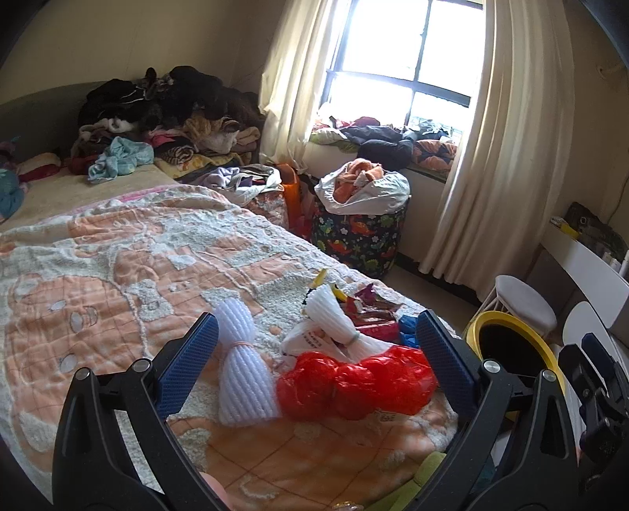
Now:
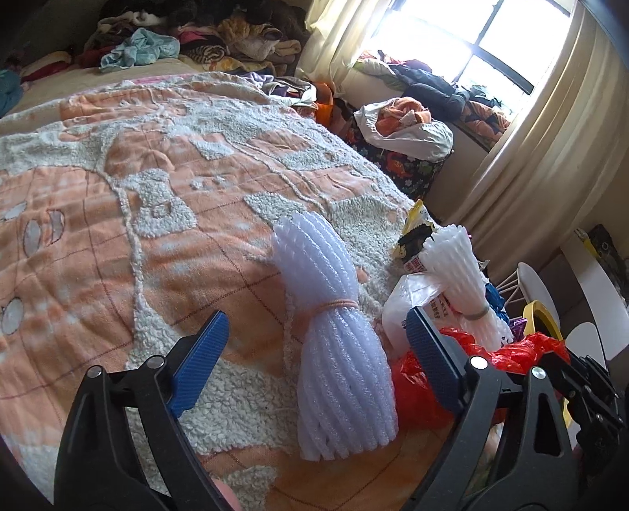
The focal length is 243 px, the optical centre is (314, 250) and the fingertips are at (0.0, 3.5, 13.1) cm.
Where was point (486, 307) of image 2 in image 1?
[355, 336]
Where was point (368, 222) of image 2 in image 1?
[290, 293]
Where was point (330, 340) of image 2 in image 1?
[231, 364]
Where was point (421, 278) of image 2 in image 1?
[300, 325]
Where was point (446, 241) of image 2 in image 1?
[311, 298]
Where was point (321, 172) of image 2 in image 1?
[256, 264]
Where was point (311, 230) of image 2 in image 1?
[225, 308]
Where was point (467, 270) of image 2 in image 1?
[328, 314]
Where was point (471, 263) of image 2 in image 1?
[331, 308]
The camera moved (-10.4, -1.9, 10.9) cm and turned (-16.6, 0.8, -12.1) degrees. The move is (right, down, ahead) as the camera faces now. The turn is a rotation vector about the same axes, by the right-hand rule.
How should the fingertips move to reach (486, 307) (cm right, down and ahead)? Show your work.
Same point in image 1: (355, 336)
Lens distortion: too large to triangulate
Depth by eye ~ 14.5 cm
Right of the camera ~ 13.0 cm
Down from the camera ~ 4.3 cm
Offset = (right, down, depth) - fingertips = (13.0, 4.3, 14.5) - (0.0, 3.5, 13.1) = (13.0, 0.8, 1.4) cm
Would the fingertips close on that exact spot? no
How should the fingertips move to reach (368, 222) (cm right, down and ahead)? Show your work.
Same point in image 1: (290, 293)
Lens distortion: small
Corrected for the turn = (290, 293) rotated by (16.6, -0.8, 12.1) degrees = (286, 216)
Shift in x = 286 - 368 = -82 px
Pixels from centre = 286 - 314 = -28 px
Depth = (focal length * move right - pixels from centre * move ahead) / shift = (243 * (-10.4) - (-28) * 10.9) / (-82) = (-2527.2 - (-305.2)) / (-82) = -2222 / (-82) = 27.1 cm
Right of the camera ~ 6.2 cm
Down from the camera ~ -3.2 cm
Offset = (right, down, depth) - fingertips = (6.2, -3.2, 27.1) - (0.0, 3.5, 13.1) = (6.2, -6.7, 14.0) cm
Would the fingertips close on that exact spot? no
